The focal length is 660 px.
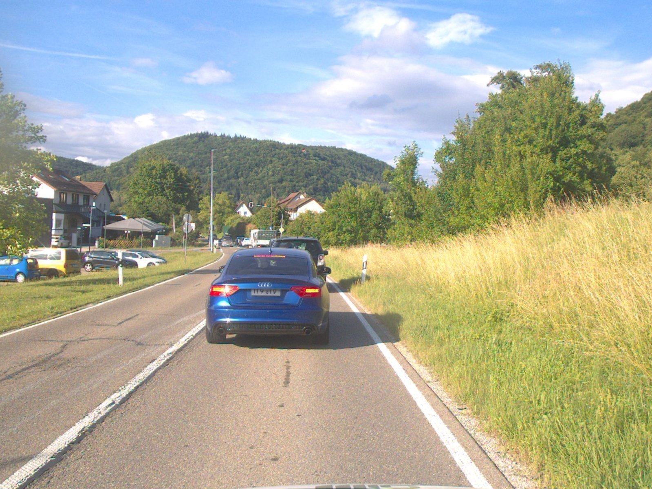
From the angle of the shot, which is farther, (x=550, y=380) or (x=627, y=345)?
(x=627, y=345)

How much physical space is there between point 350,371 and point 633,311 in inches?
127

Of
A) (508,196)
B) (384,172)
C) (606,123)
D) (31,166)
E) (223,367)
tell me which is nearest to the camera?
(223,367)

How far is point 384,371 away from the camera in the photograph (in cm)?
785

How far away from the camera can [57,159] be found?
24672 mm

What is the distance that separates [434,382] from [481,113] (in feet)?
99.4

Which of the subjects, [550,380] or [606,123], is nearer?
[550,380]

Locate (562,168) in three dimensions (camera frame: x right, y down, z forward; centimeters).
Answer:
(1035, -319, 2869)

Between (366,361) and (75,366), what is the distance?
3561 mm

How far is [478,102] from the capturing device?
3534 cm

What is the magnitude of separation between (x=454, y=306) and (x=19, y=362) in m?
8.19

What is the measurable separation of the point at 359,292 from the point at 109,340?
9.61m

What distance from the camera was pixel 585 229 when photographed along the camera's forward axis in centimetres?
1455

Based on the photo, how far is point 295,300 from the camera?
8.92 metres

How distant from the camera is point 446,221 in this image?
29201mm

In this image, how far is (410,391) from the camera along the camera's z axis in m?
6.78

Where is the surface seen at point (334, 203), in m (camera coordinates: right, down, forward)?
(0.79, -3.69, 63.07)

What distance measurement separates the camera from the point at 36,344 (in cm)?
948

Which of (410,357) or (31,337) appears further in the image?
(31,337)

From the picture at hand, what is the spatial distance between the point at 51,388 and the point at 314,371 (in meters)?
2.85

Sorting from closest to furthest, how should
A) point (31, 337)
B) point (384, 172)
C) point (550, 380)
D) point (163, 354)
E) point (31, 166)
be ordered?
point (550, 380) < point (163, 354) < point (31, 337) < point (31, 166) < point (384, 172)

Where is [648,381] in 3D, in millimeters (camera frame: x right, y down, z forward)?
(3097, 1253, 6287)

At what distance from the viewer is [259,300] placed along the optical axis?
8.92 meters
